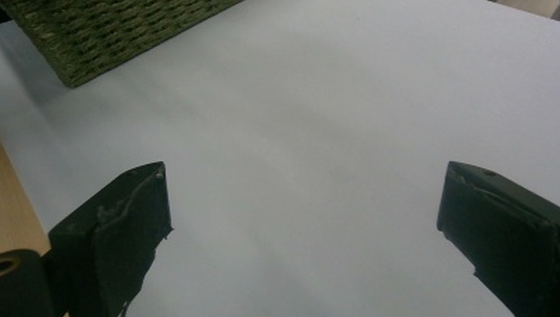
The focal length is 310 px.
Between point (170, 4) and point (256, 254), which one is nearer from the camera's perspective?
point (256, 254)

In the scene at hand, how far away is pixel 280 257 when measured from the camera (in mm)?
201

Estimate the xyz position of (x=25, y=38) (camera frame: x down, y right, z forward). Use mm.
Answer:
(-149, -315, 372)

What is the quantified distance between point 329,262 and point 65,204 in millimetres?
206

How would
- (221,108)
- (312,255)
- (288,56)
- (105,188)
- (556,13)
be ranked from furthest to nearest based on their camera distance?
(556,13) > (288,56) > (221,108) > (312,255) > (105,188)

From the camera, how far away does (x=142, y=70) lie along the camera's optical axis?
326 millimetres

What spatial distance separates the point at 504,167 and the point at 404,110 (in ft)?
0.284

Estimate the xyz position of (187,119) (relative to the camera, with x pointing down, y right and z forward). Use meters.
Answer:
(-0.036, -0.085, 0.280)

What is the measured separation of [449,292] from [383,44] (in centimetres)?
25.1

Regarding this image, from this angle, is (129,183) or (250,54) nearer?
(129,183)

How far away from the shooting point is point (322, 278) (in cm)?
19.1

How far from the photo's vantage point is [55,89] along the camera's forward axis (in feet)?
1.037

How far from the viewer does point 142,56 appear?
1.119ft

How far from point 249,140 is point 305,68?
0.108 meters

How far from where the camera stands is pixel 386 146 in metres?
0.247

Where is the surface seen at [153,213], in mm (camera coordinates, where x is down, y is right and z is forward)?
(15, -33, 80)

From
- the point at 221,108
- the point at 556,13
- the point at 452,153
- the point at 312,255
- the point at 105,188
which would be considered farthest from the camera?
the point at 556,13

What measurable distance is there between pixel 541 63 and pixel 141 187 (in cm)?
37.1

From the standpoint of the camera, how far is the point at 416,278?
18.7cm

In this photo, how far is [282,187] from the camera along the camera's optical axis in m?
0.232

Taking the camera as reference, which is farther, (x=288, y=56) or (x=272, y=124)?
(x=288, y=56)

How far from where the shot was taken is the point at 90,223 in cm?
6.0

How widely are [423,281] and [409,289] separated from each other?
0.035ft
